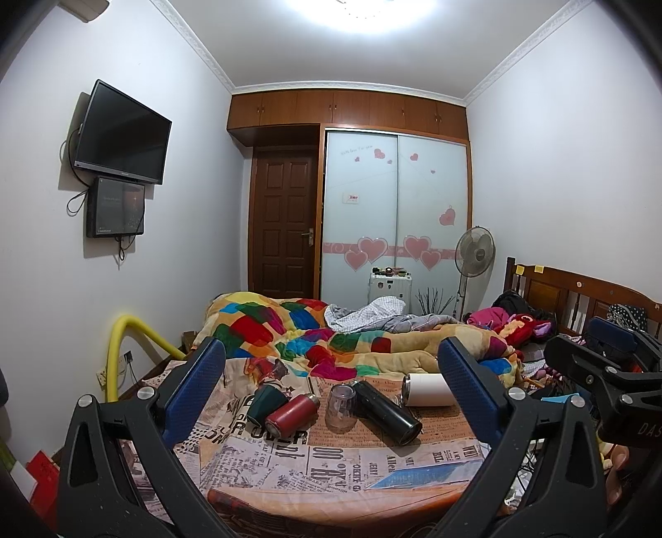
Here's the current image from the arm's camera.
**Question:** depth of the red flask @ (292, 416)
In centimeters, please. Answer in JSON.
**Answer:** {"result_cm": 45.9}

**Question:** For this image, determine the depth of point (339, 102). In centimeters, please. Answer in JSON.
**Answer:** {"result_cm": 222.7}

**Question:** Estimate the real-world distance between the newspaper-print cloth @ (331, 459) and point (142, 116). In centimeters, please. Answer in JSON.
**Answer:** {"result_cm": 175.0}

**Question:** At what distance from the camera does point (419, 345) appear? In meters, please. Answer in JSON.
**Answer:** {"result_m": 0.947}

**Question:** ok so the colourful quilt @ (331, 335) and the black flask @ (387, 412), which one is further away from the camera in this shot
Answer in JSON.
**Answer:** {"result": "colourful quilt"}

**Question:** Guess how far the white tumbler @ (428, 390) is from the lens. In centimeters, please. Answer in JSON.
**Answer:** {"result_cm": 51.1}

